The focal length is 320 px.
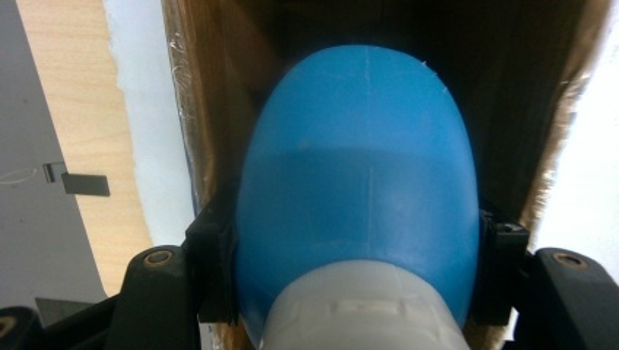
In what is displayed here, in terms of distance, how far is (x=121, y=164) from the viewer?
0.294 meters

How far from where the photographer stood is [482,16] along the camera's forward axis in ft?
0.407

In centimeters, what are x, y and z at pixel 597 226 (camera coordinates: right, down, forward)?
(23.8, 4.2, 26.0)

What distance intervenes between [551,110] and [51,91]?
0.352 metres

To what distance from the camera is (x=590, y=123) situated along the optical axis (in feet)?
0.760

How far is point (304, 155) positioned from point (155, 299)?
0.134 ft

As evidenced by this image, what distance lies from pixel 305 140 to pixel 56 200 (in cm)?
129.0

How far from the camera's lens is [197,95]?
0.280 ft

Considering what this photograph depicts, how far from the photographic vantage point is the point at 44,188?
1035 mm

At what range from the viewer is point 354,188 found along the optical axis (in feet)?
0.224

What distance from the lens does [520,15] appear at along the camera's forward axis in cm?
9.3

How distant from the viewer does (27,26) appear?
0.258 m

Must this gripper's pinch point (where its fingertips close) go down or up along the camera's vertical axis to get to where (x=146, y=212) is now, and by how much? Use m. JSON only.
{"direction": "down", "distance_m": 0.027}

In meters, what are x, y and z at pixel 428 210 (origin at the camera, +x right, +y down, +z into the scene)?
(0.026, 0.008, 0.069)

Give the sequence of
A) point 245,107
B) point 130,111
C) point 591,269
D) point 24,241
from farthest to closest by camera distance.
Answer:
1. point 24,241
2. point 130,111
3. point 245,107
4. point 591,269

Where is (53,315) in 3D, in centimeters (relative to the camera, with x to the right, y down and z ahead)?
(-100.7, 55.2, 123.5)

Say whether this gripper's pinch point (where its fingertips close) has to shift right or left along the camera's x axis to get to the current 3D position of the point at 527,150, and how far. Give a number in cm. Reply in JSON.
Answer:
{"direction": "right", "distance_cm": 5.1}

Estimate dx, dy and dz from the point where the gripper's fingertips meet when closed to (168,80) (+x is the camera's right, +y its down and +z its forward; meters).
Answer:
(-0.121, -0.082, 0.136)

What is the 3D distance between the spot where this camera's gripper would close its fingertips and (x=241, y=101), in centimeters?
5.3

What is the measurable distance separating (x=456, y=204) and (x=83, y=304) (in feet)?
4.992

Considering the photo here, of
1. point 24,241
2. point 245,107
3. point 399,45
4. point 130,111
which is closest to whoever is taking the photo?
point 245,107

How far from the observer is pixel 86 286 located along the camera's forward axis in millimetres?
1168

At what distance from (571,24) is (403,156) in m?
0.051

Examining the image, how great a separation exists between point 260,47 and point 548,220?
266mm

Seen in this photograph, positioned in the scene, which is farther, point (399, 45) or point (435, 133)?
point (399, 45)

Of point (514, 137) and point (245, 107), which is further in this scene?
point (245, 107)

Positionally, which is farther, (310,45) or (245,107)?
(310,45)
